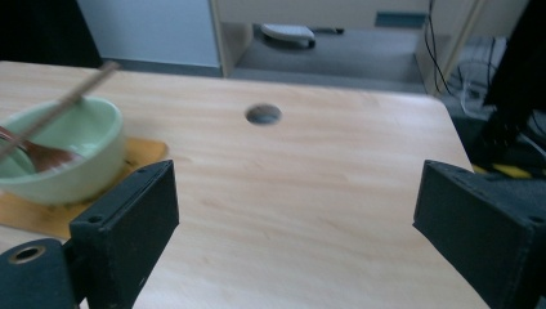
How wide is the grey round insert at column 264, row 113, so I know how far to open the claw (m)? 0.050 m
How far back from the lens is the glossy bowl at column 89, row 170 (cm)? The depth is 24.4 cm.
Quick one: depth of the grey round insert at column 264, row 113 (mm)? Roughly 392 mm.
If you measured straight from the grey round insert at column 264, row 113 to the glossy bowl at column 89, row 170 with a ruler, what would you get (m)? Just about 0.223 m.
